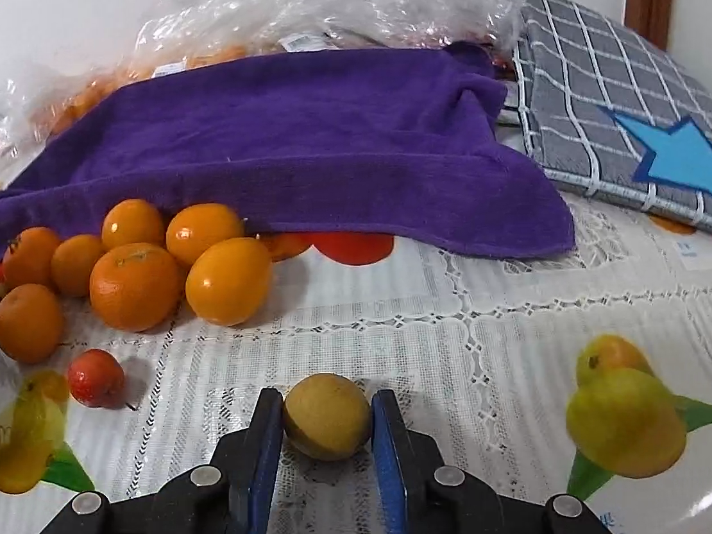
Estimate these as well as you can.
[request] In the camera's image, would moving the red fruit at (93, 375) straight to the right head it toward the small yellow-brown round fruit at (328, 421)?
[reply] yes
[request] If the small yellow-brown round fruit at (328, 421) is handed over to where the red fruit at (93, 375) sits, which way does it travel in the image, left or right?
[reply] left
